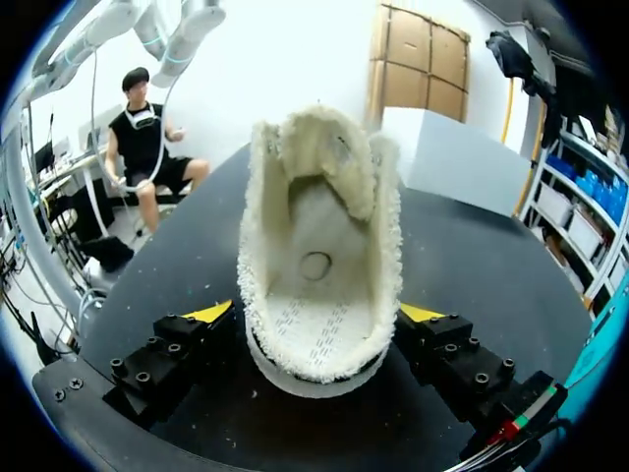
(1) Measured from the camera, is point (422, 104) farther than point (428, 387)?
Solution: yes
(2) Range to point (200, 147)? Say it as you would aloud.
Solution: one hundred forty-five centimetres
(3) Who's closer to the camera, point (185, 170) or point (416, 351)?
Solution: point (416, 351)
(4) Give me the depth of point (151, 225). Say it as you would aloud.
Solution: one hundred one centimetres
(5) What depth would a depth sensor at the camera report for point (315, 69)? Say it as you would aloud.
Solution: one hundred thirteen centimetres
